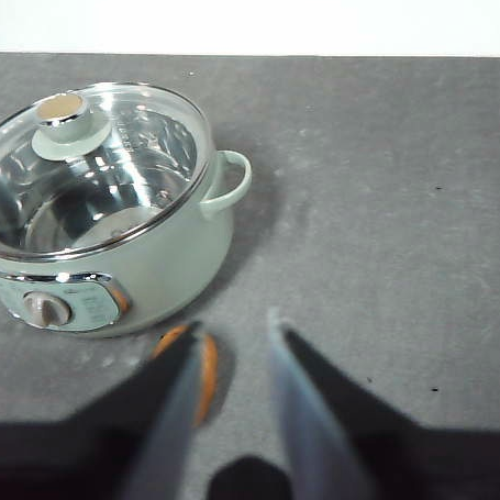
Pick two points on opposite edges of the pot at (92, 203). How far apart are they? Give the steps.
Real size: about 21.5 cm
Edges: (55, 96), (168, 316)
Size in the image = sqrt((168 - 55)^2 + (316 - 96)^2) = 247 px
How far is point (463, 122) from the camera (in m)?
0.634
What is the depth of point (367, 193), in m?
0.572
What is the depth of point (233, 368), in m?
0.448
